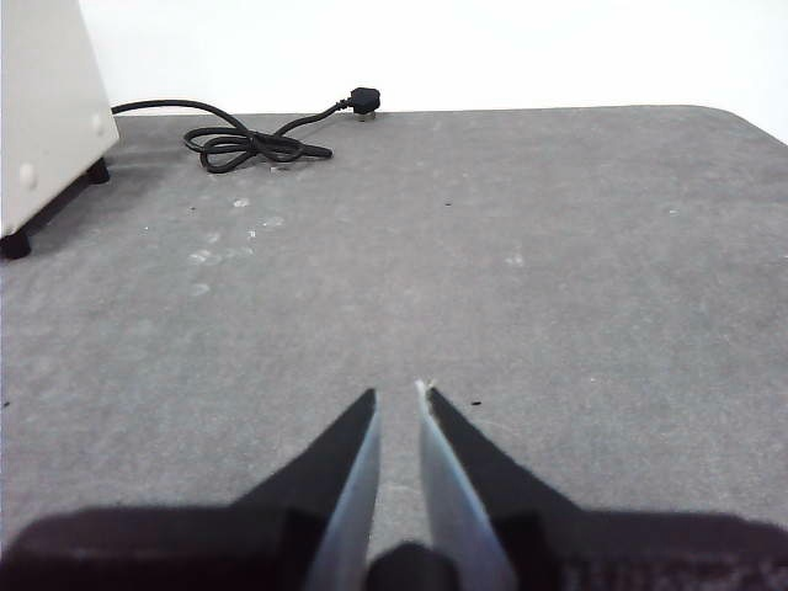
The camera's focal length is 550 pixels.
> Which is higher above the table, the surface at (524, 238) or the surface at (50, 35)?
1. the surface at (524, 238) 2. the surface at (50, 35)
2.
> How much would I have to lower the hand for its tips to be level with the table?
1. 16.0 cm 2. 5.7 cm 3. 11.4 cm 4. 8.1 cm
3.
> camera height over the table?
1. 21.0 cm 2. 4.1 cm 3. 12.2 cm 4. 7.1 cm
1.
